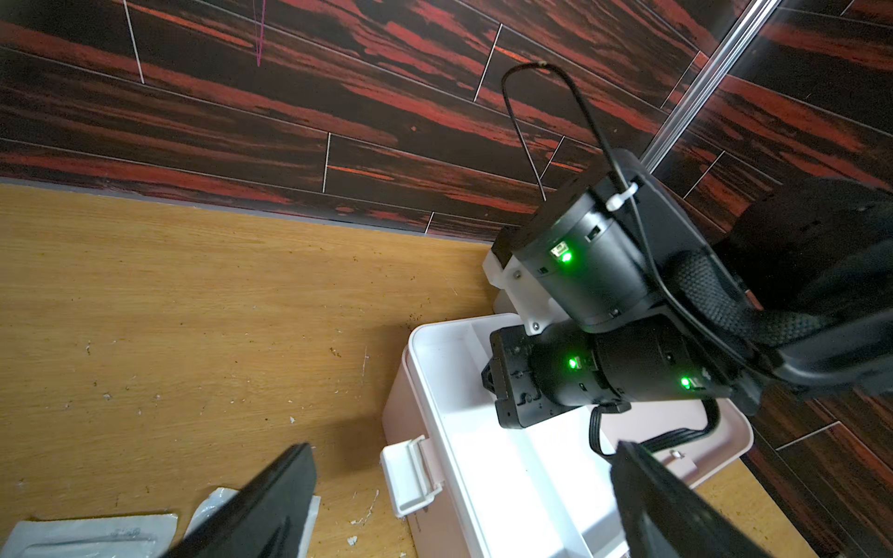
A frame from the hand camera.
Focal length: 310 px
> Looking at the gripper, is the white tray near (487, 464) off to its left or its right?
Relative to the gripper, the white tray near (487, 464) is on the right.
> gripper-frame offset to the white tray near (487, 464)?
Using the gripper's own axes, the move from the fingertips to the white tray near (487, 464) is 2.4 cm to the right, 14.9 cm down and 10.2 cm forward.
